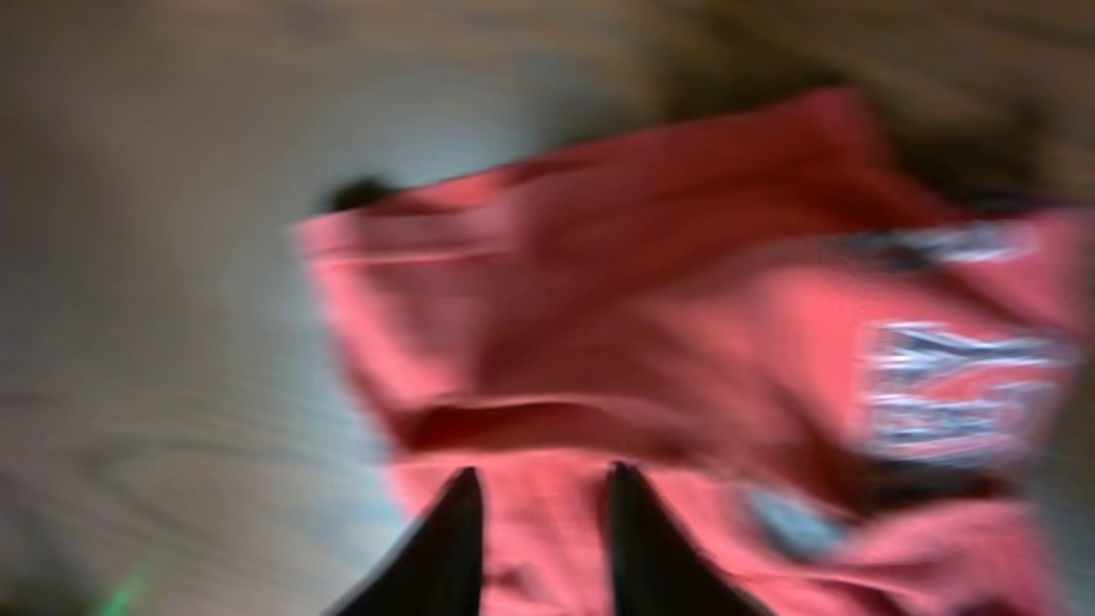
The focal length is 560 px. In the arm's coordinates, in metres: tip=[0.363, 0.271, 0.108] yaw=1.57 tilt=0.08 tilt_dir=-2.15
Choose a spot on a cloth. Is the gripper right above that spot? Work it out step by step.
Cloth: at (640, 298)
Where the gripper would land: (565, 289)
Error right in the image ≈ 0.026 m
Error up in the image ≈ -0.001 m
Image right, in the arm's axes = (cos(yaw), sin(yaw)) = (cos(1.57), sin(1.57)) = (0.001, 1.000)
Image up, in the arm's axes = (-sin(yaw), cos(yaw)) = (-1.000, 0.001)
Move = error right · image right + error up · image up = 0.026 · (0.001, 1.000) + (-0.001) · (-1.000, 0.001) = (0.001, 0.026) m
Goal = tip + move = (0.363, 0.271) + (0.001, 0.026) = (0.364, 0.297) m
Length of the move = √(0.001² + 0.026²) = 0.026 m
Lined up (within 0.02 m)? 0.026 ≥ 0.02, so no
